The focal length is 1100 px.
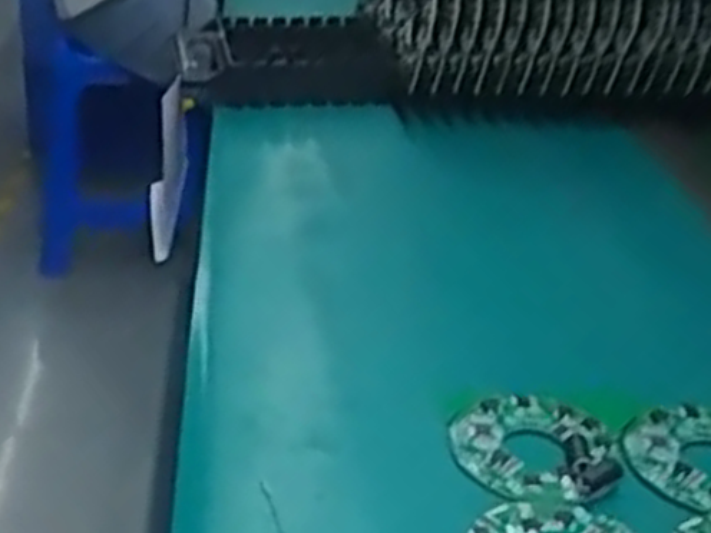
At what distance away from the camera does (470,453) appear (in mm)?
455

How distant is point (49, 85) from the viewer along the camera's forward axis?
2010 millimetres

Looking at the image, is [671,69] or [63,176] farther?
[63,176]

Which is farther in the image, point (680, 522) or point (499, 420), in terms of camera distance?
point (499, 420)

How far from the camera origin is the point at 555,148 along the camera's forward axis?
76.6cm

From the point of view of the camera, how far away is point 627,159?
761mm

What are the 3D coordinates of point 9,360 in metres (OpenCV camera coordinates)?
(-0.718, 0.195, 2.235)

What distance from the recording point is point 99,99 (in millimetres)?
1863

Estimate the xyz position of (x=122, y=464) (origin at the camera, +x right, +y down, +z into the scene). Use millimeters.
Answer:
(-435, 371, 2026)

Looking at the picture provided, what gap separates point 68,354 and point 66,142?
436 mm

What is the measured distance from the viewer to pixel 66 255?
85.23 inches

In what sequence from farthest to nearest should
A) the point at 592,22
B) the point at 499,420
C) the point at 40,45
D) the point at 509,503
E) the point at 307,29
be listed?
the point at 40,45 → the point at 307,29 → the point at 592,22 → the point at 499,420 → the point at 509,503

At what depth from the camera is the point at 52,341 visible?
217.1cm

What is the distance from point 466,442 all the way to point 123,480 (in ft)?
5.484

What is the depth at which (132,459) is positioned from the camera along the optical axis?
6.602ft

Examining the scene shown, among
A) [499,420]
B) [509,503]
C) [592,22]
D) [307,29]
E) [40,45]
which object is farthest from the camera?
[40,45]

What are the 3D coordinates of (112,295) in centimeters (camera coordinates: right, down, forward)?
(-46.2, 5.6, 206.7)

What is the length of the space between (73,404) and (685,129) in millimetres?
1555

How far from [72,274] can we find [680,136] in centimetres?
155.2

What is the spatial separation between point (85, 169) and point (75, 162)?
0.039 meters

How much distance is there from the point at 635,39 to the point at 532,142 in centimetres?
9.6

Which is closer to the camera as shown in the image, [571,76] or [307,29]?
[571,76]

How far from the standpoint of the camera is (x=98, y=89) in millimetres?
1858
